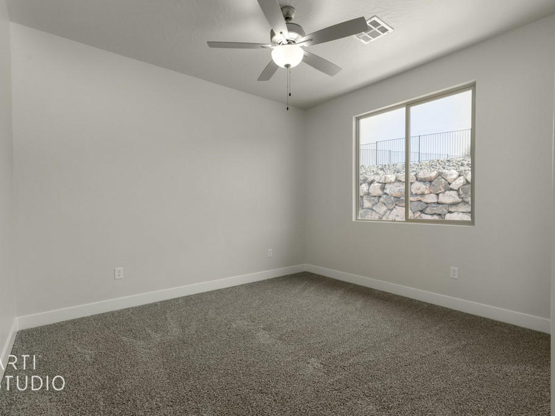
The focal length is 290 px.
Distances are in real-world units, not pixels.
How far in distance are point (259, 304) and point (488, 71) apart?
319 cm

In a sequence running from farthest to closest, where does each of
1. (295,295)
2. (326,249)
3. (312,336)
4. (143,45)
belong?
1. (326,249)
2. (295,295)
3. (143,45)
4. (312,336)

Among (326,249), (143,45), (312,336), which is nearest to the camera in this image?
(312,336)

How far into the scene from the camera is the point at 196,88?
350 centimetres

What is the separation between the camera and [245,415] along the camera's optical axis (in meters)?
1.43

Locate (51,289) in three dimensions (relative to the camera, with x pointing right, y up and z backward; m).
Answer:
(-2.03, -0.73, -2.58)

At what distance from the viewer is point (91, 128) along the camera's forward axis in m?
2.79

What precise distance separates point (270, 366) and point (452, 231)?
7.44ft

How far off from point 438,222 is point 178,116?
3.17 m

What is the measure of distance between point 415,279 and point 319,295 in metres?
1.11

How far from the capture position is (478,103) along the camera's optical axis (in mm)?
2729

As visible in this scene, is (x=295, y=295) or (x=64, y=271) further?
(x=295, y=295)

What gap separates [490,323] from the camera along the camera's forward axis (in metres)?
2.55

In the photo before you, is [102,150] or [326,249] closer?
[102,150]

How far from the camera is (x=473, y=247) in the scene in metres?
2.78

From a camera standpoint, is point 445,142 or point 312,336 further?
point 445,142

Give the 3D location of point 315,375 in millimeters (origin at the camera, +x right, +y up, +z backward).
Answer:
(238, -1035, -1771)

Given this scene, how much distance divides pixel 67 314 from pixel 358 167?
3.70 m

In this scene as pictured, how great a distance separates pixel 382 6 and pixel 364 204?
233cm

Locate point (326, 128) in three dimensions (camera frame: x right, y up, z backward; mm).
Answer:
(748, 1206, -4327)

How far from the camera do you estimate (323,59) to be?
2.41 m

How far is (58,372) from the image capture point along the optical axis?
1794 mm

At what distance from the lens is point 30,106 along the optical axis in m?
2.49
